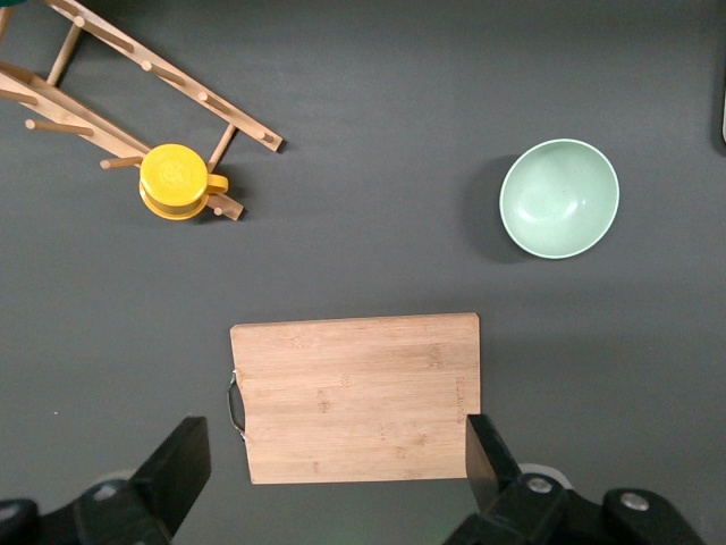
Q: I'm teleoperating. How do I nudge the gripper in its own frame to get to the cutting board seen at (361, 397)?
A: Right 0.3 cm, down 14.0 cm, forward 42.4 cm
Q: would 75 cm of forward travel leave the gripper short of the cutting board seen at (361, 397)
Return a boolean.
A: False
